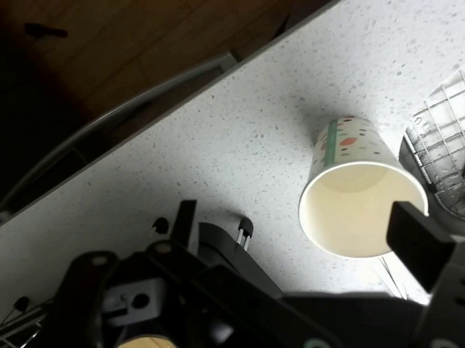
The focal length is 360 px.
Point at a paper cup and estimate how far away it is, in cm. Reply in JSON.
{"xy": [360, 179], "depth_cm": 35.9}
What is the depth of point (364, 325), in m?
0.085
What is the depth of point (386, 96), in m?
0.318
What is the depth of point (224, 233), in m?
0.356
